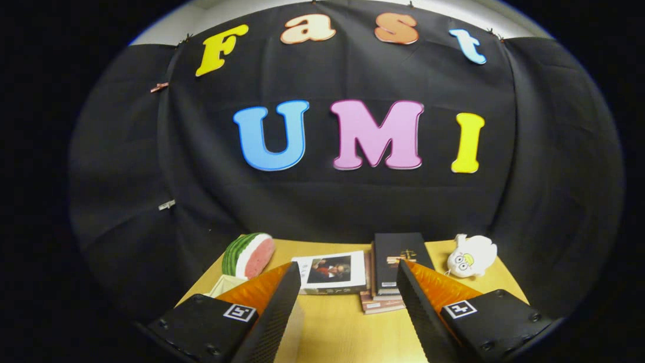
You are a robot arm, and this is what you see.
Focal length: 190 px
Q: Which one is deeper in the image, pixel x=422, y=174 or the watermelon-slice toy at pixel x=250, y=256?
A: Pixel x=422, y=174
Q: Which lies at a shorter distance from the camera: pixel x=323, y=226 or pixel x=376, y=81?
A: Pixel x=376, y=81
Q: For this image, determine the depth of pixel x=473, y=78. (Unit: centimeters)
A: 54.0cm
